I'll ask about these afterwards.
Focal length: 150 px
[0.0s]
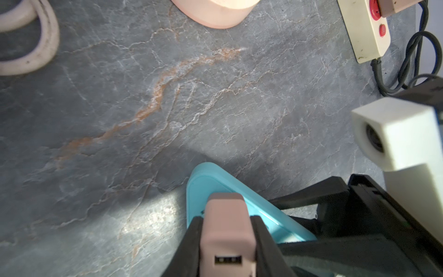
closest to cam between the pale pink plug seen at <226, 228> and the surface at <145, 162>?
pale pink plug seen at <226, 228>
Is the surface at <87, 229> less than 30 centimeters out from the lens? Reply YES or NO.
YES
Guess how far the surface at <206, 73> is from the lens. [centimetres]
14.3
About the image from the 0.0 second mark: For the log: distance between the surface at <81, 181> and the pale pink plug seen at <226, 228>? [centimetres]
10.7
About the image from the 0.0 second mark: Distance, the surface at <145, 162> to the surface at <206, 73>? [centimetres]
8.9
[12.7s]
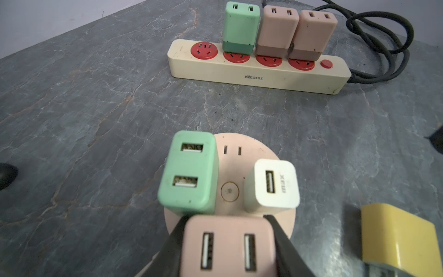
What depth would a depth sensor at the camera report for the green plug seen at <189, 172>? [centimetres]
7.1
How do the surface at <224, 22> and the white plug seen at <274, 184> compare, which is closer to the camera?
white plug seen at <274, 184>
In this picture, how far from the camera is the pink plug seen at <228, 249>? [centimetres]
6.0
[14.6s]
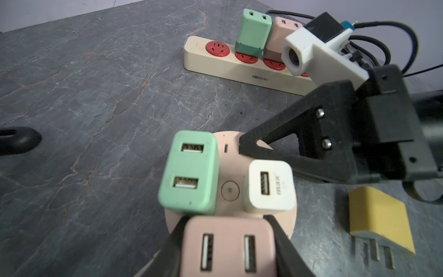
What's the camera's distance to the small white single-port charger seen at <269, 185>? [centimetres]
7.9
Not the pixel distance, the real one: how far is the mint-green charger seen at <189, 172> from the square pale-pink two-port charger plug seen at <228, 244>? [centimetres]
3.2
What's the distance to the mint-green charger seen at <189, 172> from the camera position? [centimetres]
7.3
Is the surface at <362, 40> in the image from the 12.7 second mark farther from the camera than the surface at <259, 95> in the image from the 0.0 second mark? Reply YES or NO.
YES
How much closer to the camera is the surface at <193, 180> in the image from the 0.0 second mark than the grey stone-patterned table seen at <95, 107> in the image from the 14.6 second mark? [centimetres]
7.4
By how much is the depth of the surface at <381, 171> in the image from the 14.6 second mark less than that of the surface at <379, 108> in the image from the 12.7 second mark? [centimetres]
12.8
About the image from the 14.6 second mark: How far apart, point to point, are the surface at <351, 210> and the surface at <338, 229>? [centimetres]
2.3
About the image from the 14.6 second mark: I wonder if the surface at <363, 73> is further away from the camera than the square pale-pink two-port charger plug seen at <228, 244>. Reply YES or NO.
YES
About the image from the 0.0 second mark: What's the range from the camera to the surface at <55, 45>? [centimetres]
9.2
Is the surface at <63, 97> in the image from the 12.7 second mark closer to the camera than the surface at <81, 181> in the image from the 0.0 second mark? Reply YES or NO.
NO
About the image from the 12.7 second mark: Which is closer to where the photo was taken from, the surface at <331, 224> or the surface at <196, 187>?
surface at <196, 187>
